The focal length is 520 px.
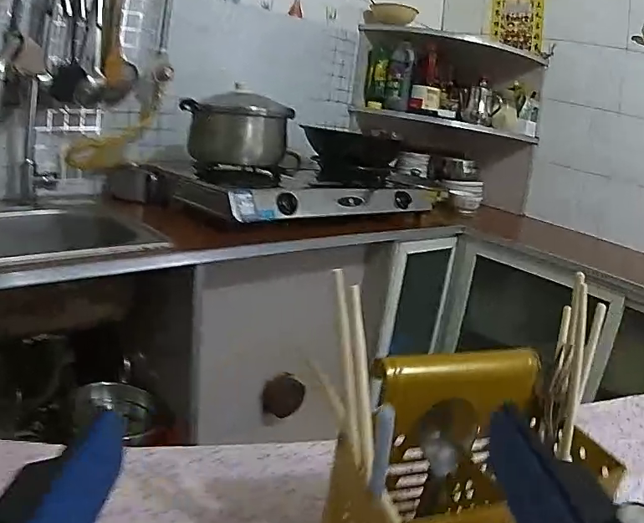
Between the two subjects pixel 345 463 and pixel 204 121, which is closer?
pixel 345 463

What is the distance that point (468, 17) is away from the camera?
2030mm

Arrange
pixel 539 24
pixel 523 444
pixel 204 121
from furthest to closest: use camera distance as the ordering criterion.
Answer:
pixel 539 24
pixel 204 121
pixel 523 444

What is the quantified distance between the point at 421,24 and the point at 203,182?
1432mm

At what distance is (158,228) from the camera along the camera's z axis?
1032mm

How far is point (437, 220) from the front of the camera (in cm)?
155.9

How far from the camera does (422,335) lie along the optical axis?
159.7 centimetres

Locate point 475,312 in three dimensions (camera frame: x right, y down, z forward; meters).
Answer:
(0.483, 0.158, 1.573)

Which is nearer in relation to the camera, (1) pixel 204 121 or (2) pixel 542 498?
(2) pixel 542 498

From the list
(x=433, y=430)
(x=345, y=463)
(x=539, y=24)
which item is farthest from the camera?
(x=539, y=24)

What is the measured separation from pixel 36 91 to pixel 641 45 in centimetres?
194.0

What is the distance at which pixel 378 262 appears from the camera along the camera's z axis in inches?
54.32

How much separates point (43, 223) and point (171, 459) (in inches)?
33.22

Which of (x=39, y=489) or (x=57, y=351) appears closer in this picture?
(x=39, y=489)

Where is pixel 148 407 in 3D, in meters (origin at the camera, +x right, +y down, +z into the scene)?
(-0.404, 0.341, 1.126)

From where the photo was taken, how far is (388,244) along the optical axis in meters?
1.358

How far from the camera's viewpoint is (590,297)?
127.2cm

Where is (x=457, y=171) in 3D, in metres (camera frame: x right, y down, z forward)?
(0.539, -0.357, 1.994)

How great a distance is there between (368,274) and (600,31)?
1.328 m

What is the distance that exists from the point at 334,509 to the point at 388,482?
0.033 meters

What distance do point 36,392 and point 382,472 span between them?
110.7 centimetres

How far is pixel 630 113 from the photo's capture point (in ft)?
5.246

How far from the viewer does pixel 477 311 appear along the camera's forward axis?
61.78 inches
